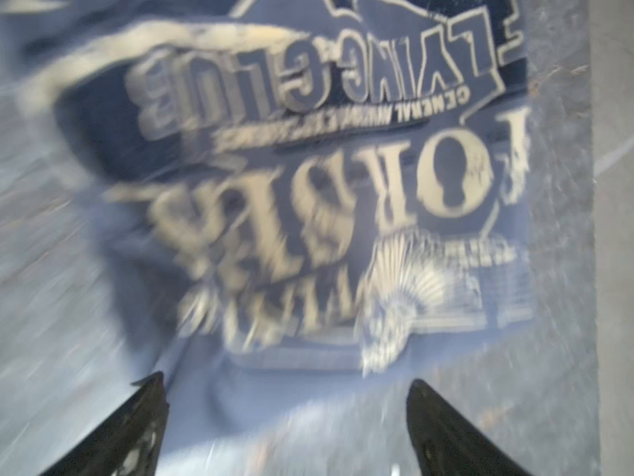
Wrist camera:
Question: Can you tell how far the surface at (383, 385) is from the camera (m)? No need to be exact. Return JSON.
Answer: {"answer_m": 0.17}

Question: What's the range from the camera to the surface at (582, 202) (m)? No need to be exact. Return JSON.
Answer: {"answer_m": 0.21}

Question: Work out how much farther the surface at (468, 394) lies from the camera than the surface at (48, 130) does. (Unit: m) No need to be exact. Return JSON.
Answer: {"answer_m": 0.09}

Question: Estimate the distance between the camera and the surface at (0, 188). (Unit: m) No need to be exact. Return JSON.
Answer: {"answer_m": 0.10}

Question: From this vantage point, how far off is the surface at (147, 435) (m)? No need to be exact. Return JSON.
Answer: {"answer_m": 0.07}

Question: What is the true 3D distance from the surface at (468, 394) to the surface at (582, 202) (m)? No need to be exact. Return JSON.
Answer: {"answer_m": 0.15}

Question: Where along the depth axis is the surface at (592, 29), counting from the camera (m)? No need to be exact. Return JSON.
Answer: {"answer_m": 0.19}

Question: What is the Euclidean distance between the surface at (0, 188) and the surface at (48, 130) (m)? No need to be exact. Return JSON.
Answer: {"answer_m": 0.03}

